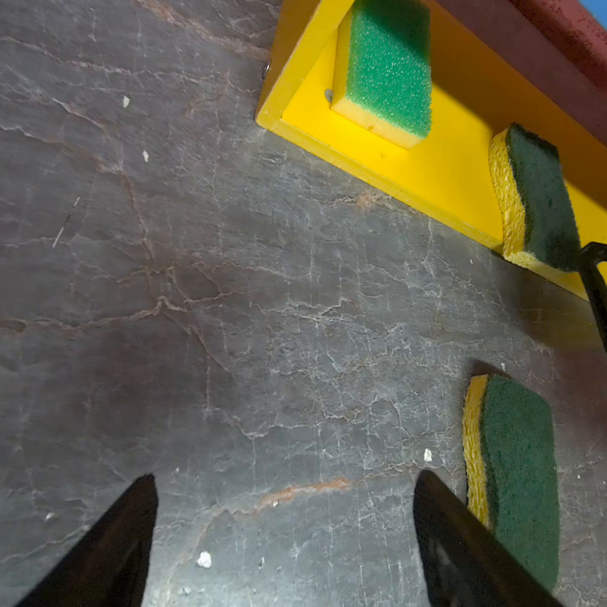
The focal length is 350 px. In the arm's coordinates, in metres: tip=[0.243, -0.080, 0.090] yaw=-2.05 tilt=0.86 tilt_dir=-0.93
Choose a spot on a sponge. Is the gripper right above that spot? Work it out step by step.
Sponge: at (381, 97)
Going straight down, the gripper lands at: (207, 451)
Gap right in the image ≈ 0.091 m
Gap up in the image ≈ 0.196 m
Image right, in the arm's axes = (cos(yaw), sin(yaw)) = (cos(-2.05), sin(-2.05)) = (-0.461, -0.887)
Image up, in the arm's axes = (-sin(yaw), cos(yaw)) = (0.887, -0.461)
Move = gap right · image right + gap up · image up = 0.091 · (-0.461, -0.887) + 0.196 · (0.887, -0.461) = (0.132, -0.171) m
New position = tip + move = (0.243, -0.080) + (0.132, -0.171) = (0.375, -0.251) m
Distance to move = √(0.132² + (-0.171)²) = 0.216 m
Lined up (within 0.02 m)? 0.216 ≥ 0.02, so no
